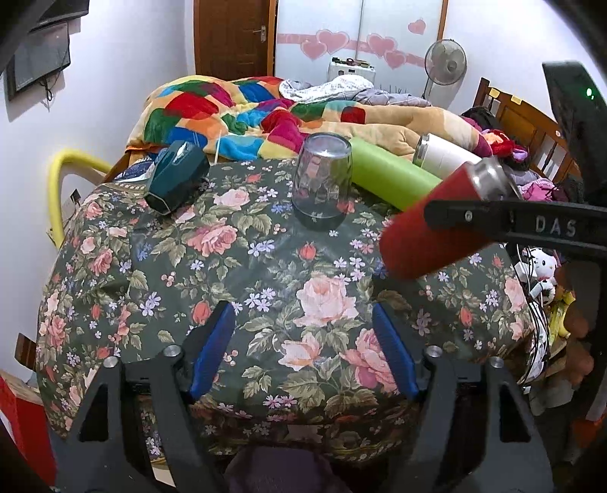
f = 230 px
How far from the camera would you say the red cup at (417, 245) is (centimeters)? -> 15.4 centimeters or so.
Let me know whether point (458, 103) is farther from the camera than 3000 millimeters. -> no
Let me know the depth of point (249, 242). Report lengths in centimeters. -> 25.4 centimeters.
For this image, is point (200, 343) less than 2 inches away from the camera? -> no
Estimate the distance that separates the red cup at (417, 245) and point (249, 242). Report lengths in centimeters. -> Straight line: 17.4 centimeters.
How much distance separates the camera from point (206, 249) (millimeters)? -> Estimated at 246 millimeters.
